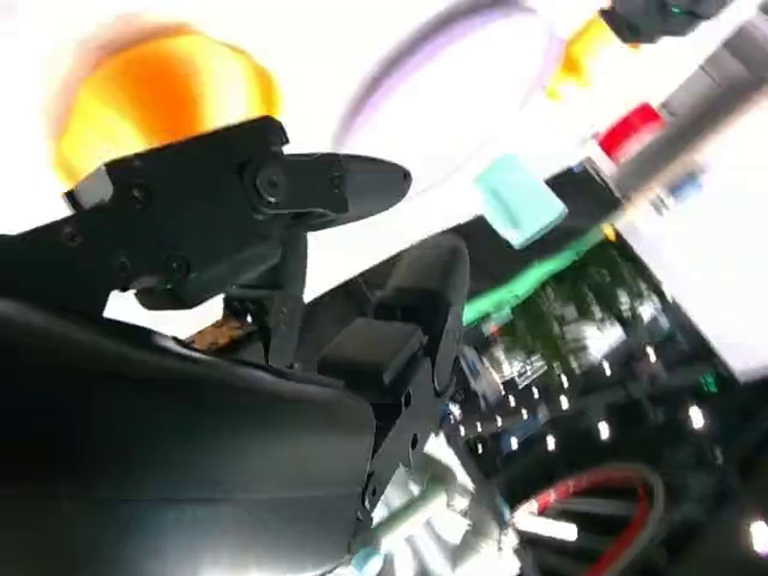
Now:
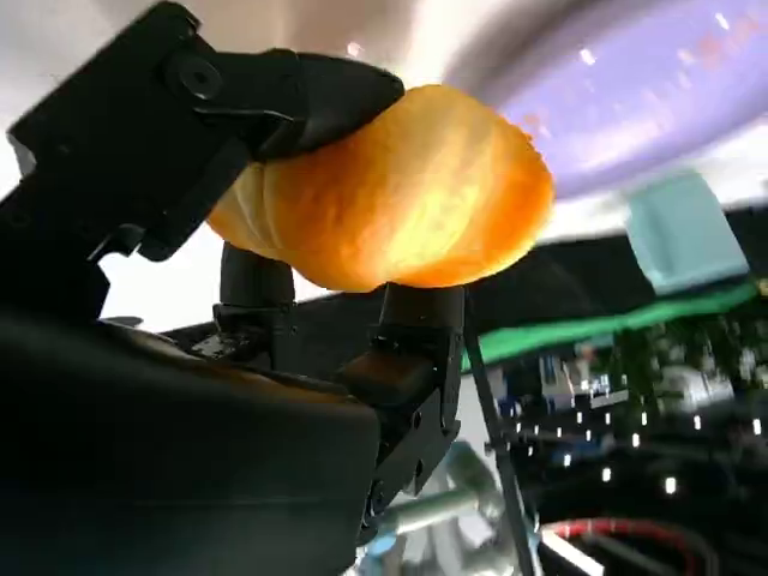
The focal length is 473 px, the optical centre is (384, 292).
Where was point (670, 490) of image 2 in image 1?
[605, 435]
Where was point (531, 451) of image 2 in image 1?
[480, 449]
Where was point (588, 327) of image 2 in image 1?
[485, 302]
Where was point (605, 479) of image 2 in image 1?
[550, 448]
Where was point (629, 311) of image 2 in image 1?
[512, 277]
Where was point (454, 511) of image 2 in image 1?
[426, 514]
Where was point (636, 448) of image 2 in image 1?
[567, 410]
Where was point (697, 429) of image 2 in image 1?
[608, 374]
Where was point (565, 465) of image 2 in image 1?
[514, 448]
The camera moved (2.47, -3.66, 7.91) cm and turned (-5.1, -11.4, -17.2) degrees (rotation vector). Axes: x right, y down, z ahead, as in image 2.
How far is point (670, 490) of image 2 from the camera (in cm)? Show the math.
Same point in image 1: (605, 435)
Lens distortion: small
Corrected for the turn = (605, 435) rotated by (5.1, 11.4, 17.2) degrees = (669, 481)
Disparity in y = 481 - 490 = -9 px, too small to triangulate
Estimated depth ≈ 361.9 cm
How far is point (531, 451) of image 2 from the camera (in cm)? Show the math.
Same point in image 1: (480, 449)
Lens distortion: small
Corrected for the turn = (480, 449) rotated by (5.1, 11.4, 17.2) degrees = (531, 447)
Disparity in y = 447 - 451 = -4 px, too small to triangulate
Estimated depth ≈ 426.7 cm
